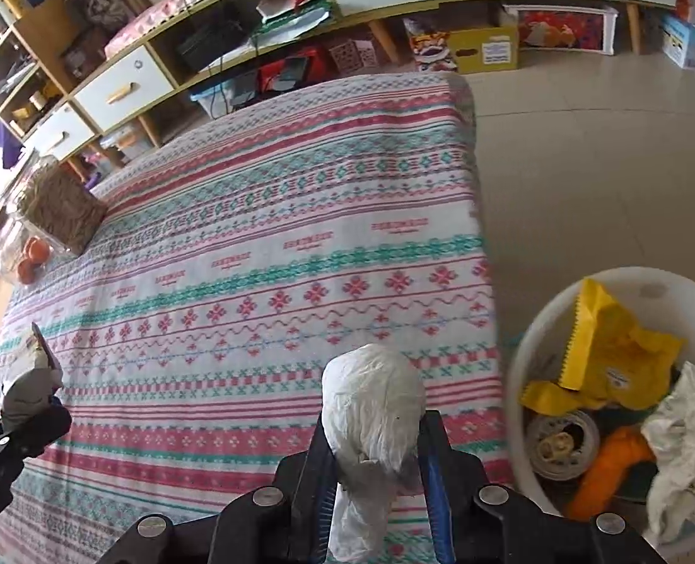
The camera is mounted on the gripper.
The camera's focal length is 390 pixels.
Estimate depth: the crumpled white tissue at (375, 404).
Approximately 102 millimeters.
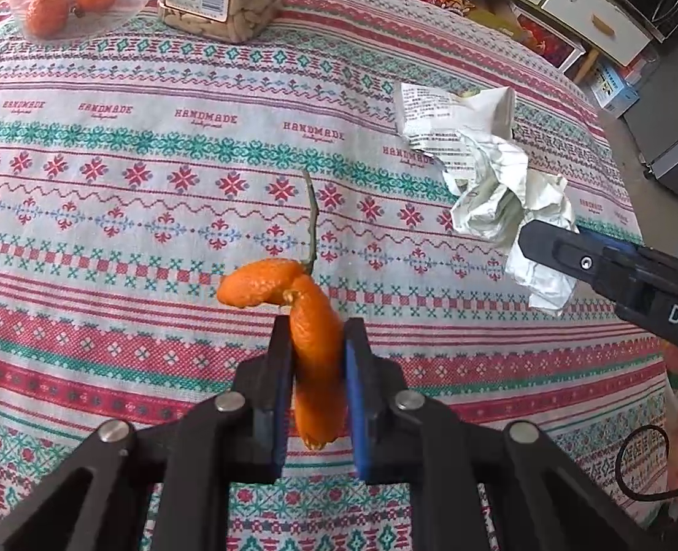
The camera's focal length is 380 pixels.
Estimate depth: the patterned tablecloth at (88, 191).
Approximately 175 millimeters.
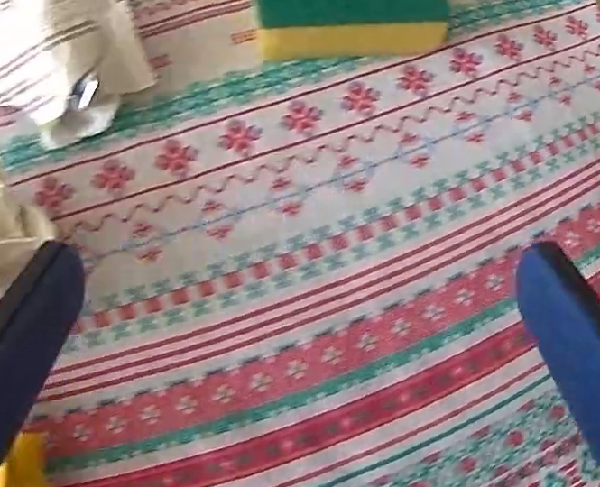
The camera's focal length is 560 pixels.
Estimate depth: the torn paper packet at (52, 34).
Approximately 197 millimeters.
